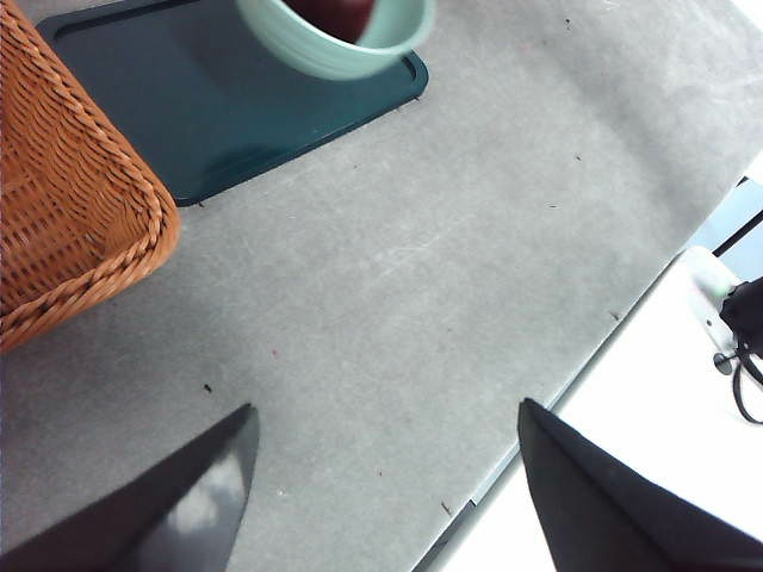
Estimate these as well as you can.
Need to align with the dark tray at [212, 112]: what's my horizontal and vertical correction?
Left: 126 mm; up: 52 mm

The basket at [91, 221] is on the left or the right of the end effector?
Left

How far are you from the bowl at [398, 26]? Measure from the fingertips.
327 mm

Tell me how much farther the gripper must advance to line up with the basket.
193 mm

